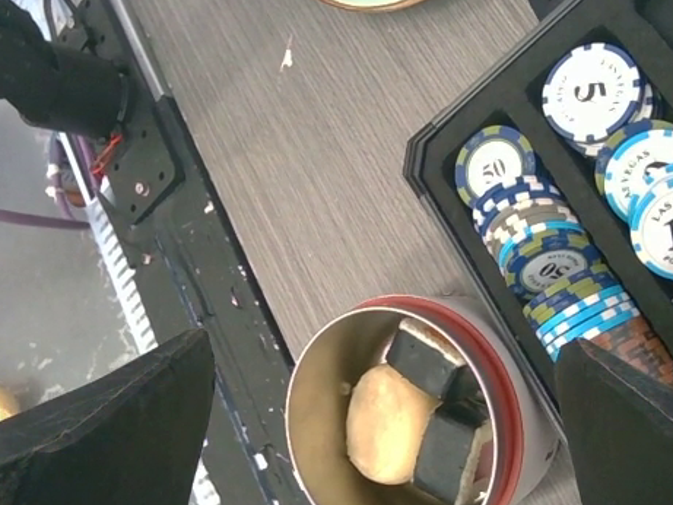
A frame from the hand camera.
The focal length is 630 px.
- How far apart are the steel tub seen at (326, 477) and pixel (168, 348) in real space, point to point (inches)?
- The real-world distance between the steel tub seen at (326, 477) and pixel (168, 348) is approximately 7.8 inches.
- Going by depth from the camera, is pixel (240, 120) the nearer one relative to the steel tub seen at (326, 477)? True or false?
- false
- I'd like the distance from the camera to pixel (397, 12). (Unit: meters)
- The estimated depth of pixel (397, 12) from the camera is 0.369 meters.
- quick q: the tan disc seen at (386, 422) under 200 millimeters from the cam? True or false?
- false
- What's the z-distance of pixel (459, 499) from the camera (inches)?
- Pixel (459, 499) appears at a camera distance of 10.6 inches.
